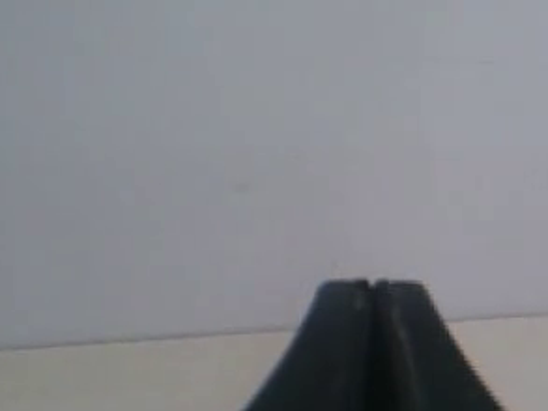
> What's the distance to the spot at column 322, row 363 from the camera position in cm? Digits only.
9.5
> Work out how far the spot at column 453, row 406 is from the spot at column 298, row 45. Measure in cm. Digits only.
50.0
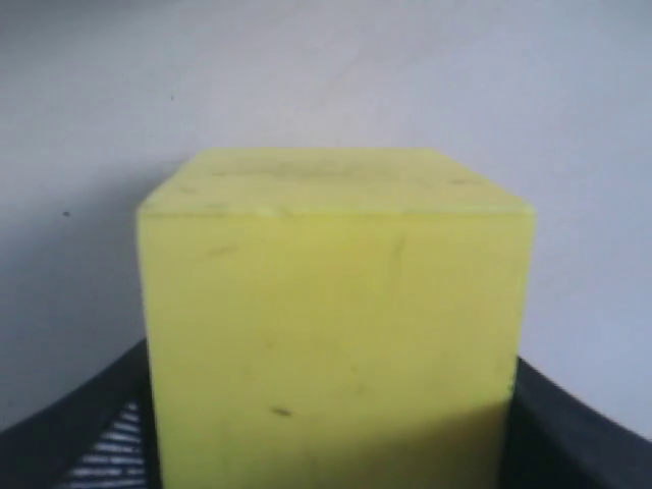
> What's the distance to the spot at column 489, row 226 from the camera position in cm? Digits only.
6.8
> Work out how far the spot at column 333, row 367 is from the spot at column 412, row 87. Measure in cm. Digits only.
9.3
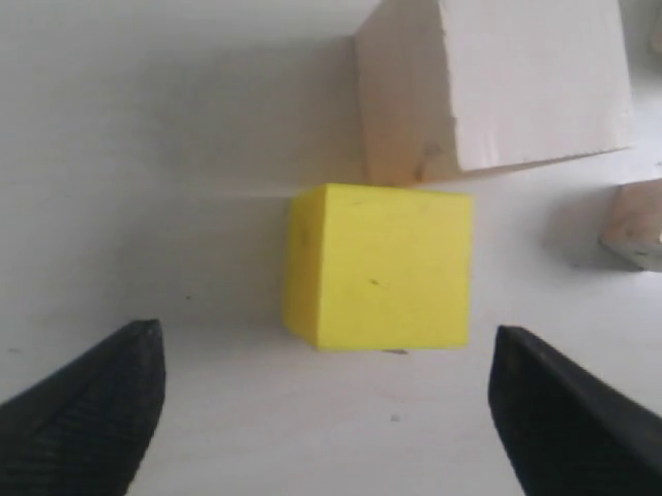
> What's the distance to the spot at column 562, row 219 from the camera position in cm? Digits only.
28.1
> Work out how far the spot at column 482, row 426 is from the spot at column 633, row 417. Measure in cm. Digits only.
19.7
